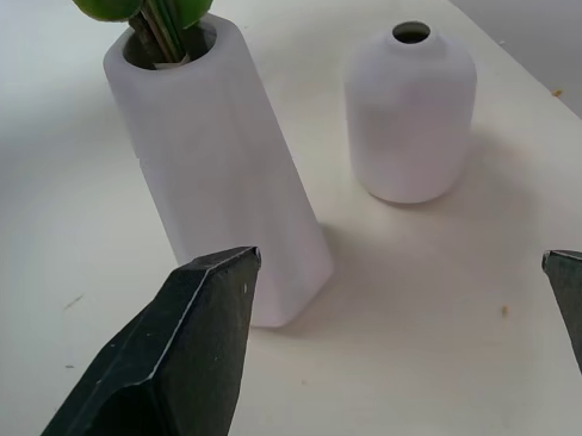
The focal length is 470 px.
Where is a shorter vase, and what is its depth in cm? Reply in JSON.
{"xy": [409, 109], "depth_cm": 23.3}
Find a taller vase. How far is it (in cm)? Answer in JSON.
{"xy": [215, 156], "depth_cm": 16.2}
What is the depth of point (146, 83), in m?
0.141
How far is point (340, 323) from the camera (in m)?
0.242
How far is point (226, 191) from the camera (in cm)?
17.2
